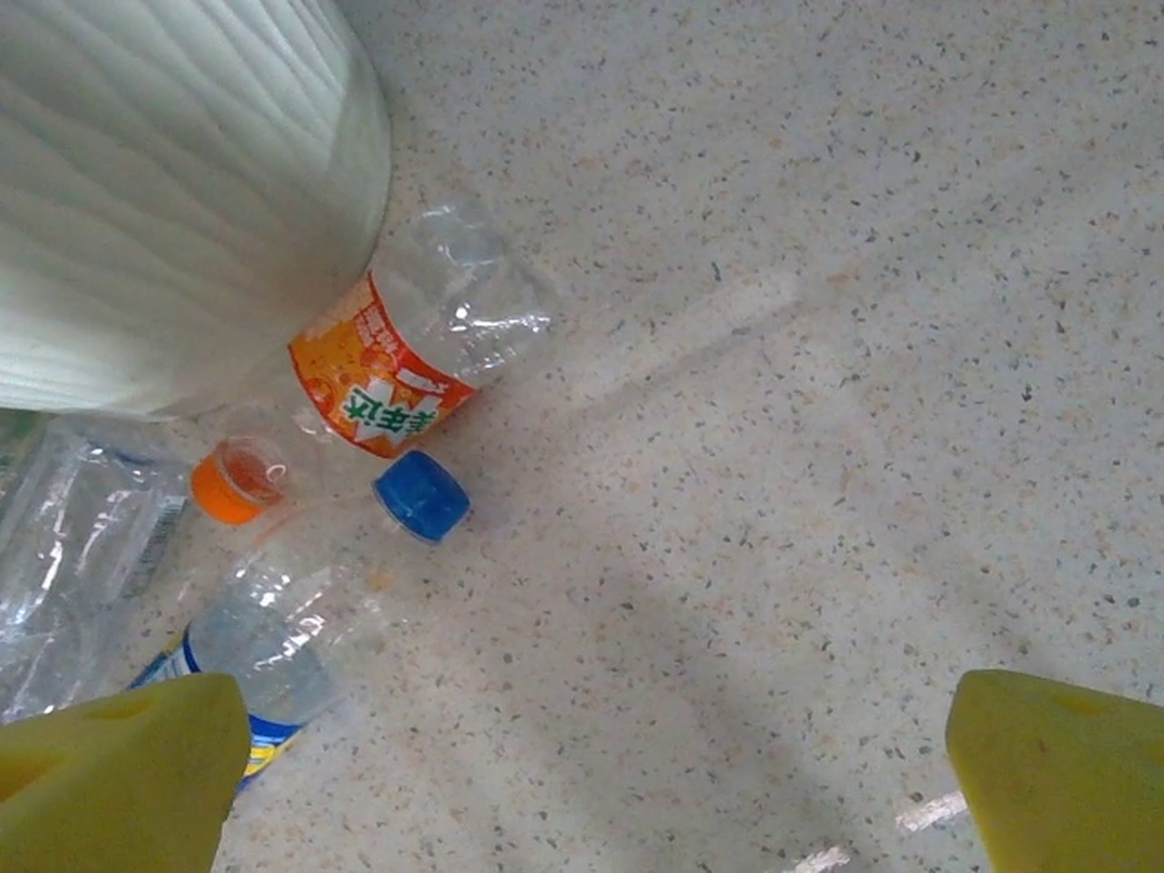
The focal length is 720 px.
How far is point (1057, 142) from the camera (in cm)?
25.9
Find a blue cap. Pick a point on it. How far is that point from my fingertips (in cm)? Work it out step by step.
Where the fingertips would meet: at (595, 708), depth ≈ 9.3 cm
Blue cap: at (422, 495), depth ≈ 24.1 cm
Forward = object depth − fingertip depth = 24.1 − 9.3 = 14.8 cm
Right of the fingertips ≈ -5.6 cm
Down from the fingertips ≈ -1.7 cm
Total distance = √(forward² + right² + down²) = √(14.8² + (-5.6)² + (-1.7)²) = 15.9 cm
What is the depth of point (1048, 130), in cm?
26.0
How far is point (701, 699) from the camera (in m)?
0.255
